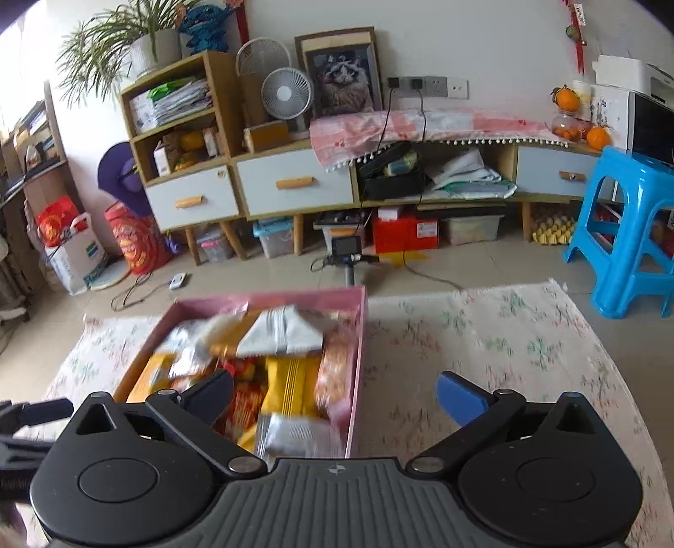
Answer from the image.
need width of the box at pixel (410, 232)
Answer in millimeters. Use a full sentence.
The estimated width of the box at pixel (410, 232) is 130 mm.
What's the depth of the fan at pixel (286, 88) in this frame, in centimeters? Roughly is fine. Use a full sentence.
In this image, the depth of the fan at pixel (286, 88) is roughly 86 cm.
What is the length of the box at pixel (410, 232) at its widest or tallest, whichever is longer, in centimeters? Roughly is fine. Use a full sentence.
Taking its longest dimension, the box at pixel (410, 232) measures about 22 cm.
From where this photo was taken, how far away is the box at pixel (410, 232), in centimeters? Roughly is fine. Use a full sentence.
Relative to the camera, the box at pixel (410, 232) sits at a depth of 103 cm.
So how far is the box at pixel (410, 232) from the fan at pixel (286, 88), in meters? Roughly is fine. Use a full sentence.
The distance separating the box at pixel (410, 232) and the fan at pixel (286, 88) is roughly 0.65 m.
